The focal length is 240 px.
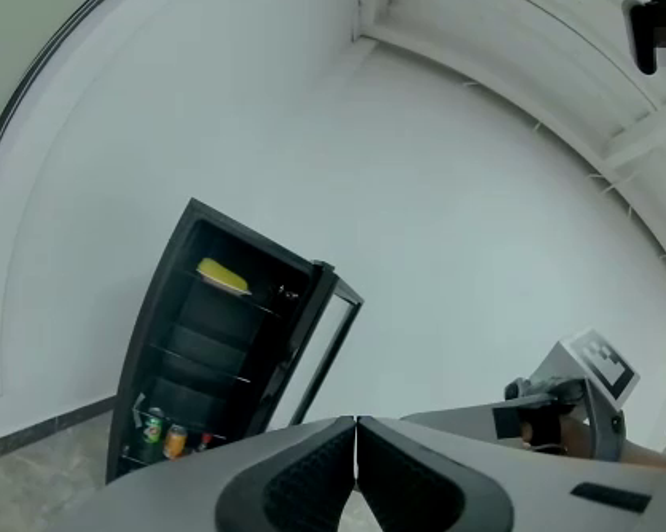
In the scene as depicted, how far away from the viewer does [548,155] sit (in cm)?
130.3

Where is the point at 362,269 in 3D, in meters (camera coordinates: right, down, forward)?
(0.147, 0.019, 1.198)

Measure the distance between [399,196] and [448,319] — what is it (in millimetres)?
707

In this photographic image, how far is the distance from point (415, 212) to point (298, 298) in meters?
0.88

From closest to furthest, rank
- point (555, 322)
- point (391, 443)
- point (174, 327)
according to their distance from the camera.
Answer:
point (391, 443), point (174, 327), point (555, 322)

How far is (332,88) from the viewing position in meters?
1.38

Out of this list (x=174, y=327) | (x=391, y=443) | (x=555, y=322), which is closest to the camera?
(x=391, y=443)

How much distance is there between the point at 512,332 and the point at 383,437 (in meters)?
1.48

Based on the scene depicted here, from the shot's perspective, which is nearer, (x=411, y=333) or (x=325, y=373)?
(x=325, y=373)

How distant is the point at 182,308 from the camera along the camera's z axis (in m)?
0.78

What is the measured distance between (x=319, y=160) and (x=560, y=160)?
174.3 centimetres

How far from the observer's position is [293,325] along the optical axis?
23.65 inches

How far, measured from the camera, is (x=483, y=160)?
1.29m

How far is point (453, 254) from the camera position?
1.20 metres

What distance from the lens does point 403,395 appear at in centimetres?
110.6

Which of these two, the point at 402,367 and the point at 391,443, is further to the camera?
the point at 402,367

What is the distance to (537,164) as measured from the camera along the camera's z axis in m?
1.29

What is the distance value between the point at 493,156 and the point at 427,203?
2.010 ft

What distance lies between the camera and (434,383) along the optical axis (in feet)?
3.64

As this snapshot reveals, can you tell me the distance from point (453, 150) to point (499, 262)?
0.72 m

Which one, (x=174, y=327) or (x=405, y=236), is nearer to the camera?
(x=174, y=327)

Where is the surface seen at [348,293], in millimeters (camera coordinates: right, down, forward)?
(51, 94, 807)

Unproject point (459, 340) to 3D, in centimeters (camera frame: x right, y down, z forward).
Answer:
(67.2, 38.6, 113.2)
